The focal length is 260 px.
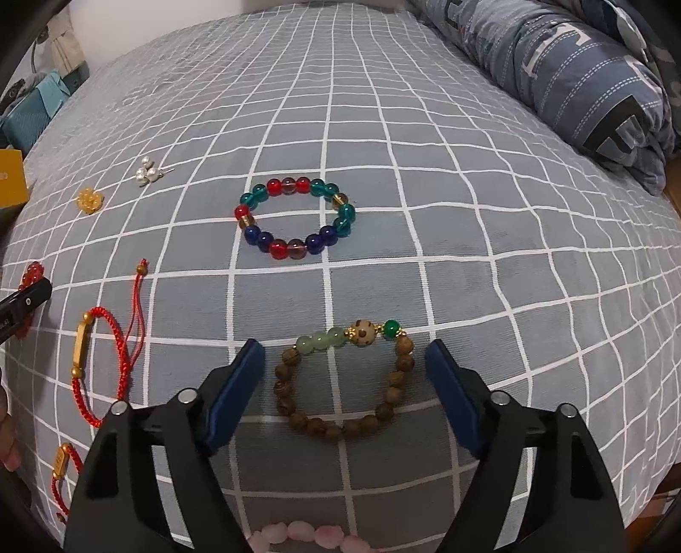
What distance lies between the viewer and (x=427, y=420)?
3.93 inches

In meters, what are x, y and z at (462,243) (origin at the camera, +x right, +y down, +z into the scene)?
(0.066, -0.019, 0.141)

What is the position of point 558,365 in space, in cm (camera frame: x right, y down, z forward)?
(12.1, 5.1, 10.8)

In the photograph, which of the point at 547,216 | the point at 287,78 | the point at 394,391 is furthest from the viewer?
the point at 287,78

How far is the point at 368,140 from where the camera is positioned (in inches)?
7.27

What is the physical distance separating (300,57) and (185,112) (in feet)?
0.80

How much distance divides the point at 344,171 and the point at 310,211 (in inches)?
1.61

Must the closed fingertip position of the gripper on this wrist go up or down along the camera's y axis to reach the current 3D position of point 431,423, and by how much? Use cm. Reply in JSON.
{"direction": "down", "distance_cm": 2.9}

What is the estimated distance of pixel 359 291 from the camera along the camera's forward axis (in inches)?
4.97

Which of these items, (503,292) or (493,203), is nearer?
(503,292)

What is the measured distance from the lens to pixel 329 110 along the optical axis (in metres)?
0.21

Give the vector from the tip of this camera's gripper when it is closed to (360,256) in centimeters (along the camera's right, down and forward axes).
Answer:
(0.6, -4.7, 0.6)

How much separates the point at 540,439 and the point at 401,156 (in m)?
0.19

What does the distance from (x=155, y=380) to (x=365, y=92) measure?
31.9 cm

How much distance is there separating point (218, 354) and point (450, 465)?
0.12m

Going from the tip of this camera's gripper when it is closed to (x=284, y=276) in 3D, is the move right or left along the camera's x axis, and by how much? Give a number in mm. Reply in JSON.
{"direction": "left", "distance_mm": 32}

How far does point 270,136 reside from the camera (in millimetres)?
186

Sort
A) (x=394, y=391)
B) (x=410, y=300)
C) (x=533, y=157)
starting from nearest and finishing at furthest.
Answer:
(x=394, y=391) < (x=410, y=300) < (x=533, y=157)

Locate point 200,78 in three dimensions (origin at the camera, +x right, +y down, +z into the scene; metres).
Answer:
(-0.254, -0.341, 0.301)

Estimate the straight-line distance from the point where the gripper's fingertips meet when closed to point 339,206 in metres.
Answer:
0.08

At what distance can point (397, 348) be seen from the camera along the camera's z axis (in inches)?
4.45

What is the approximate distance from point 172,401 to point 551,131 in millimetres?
498

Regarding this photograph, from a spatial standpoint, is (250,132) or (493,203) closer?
(493,203)

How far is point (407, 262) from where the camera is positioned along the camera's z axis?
0.13 m

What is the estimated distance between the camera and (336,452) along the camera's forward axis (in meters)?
0.09

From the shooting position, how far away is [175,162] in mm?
172

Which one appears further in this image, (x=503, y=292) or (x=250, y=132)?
(x=250, y=132)
